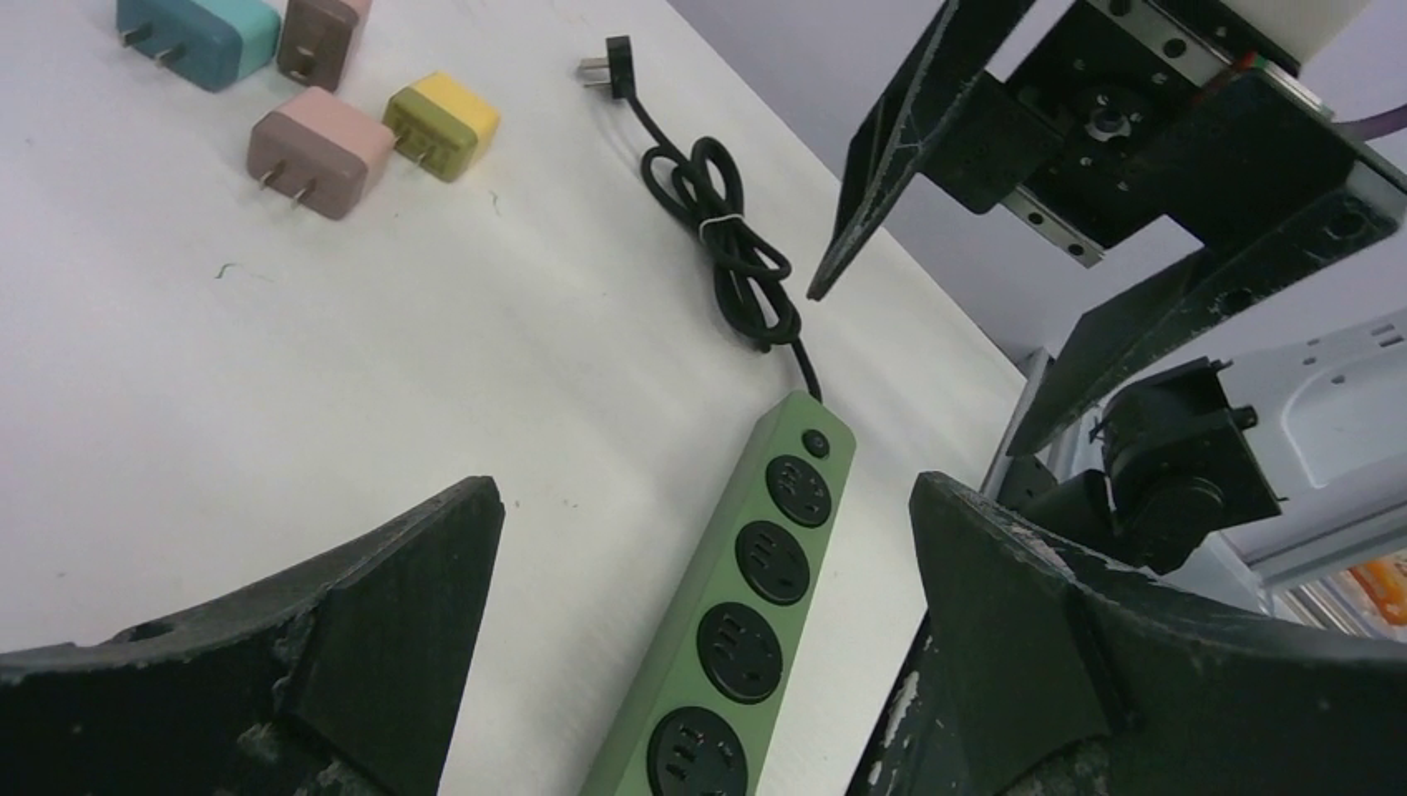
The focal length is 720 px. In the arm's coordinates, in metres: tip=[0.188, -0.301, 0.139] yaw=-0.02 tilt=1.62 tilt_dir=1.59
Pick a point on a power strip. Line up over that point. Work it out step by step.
Power strip: pixel (696, 720)
Going straight down, the gripper lands at: (490, 694)
Gap right in the picture ≈ 0.060 m
Gap up in the picture ≈ -0.006 m
Picture right, in the arm's axes = (cos(yaw), sin(yaw)) = (cos(-0.02), sin(-0.02)) = (1.000, -0.020)
Picture up, in the arm's axes = (-sin(yaw), cos(yaw)) = (0.020, 1.000)
Move = gap right × picture right + gap up × picture up = 0.060 × (1.000, -0.020) + (-0.006) × (0.020, 1.000) = (0.060, -0.007) m
New position = tip + move = (0.188, -0.301) + (0.060, -0.007) = (0.248, -0.308) m
Length of the move = √(0.060² + (-0.007)²) = 0.060 m
Lined up to begin with (within 0.02 m)? 0.060 ≥ 0.02, so no
